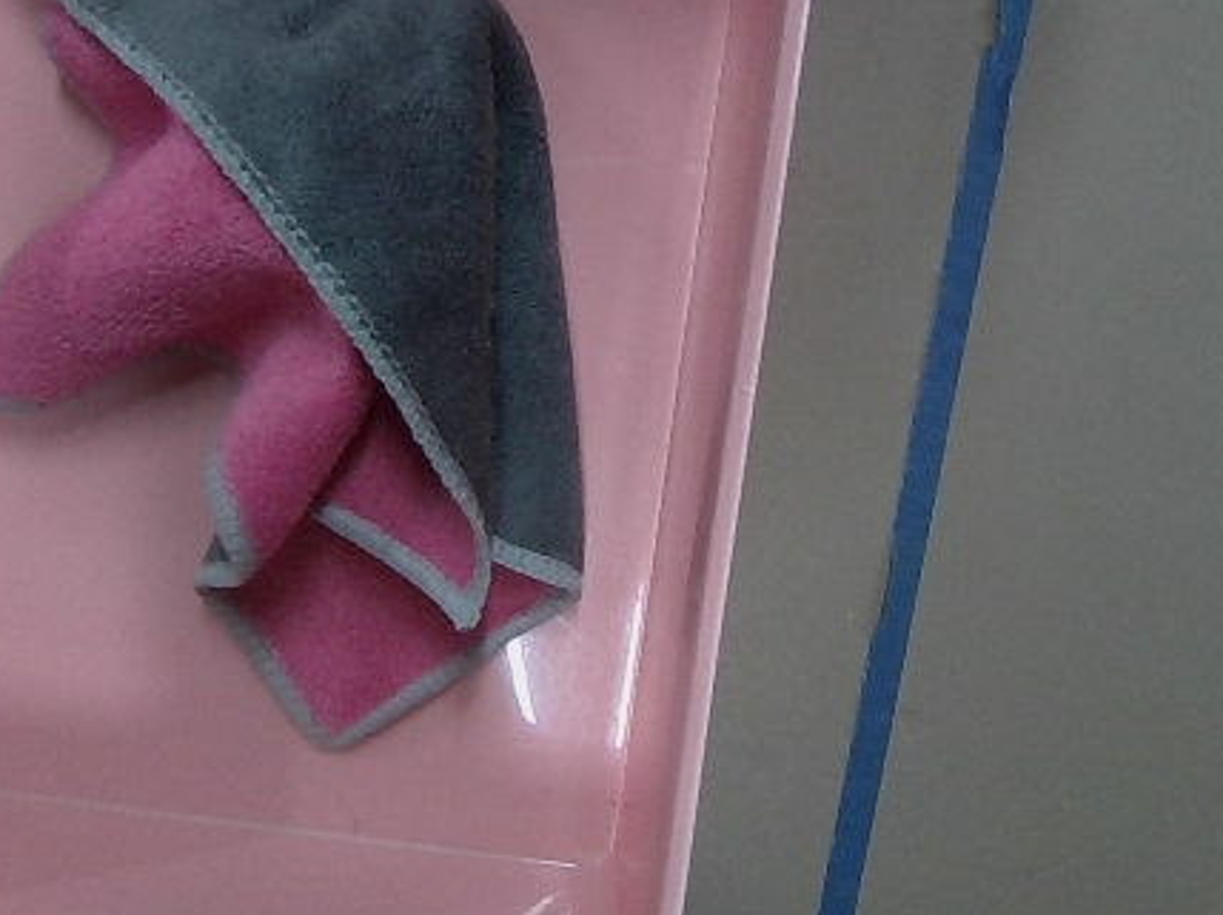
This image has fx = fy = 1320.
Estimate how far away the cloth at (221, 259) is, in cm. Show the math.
True span ≈ 13.6 cm
Edge pixels: (2, 275), (556, 235)
Span in pixels = √((556 - 2)² + (275 - 235)²) = 555 px
Distance = focal length · true span / span in pixels = 1320 · 13.6 / 555 = 32.3 cm
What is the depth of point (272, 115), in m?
0.299
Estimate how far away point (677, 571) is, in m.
0.305
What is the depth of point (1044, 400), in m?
0.356
